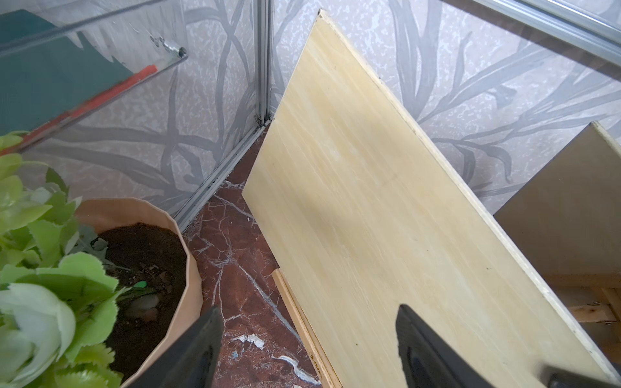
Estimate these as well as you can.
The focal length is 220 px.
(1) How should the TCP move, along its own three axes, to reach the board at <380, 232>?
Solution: 6.8 centimeters right, then 3.6 centimeters down, then 10.5 centimeters forward
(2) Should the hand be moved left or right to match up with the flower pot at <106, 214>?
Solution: left
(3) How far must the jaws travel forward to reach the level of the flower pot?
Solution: ~17.8 centimeters
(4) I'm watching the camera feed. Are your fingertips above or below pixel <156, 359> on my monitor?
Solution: above
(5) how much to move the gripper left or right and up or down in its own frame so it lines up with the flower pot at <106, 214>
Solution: 26.2 centimeters left, then 6.3 centimeters down
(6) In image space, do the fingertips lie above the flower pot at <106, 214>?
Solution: no
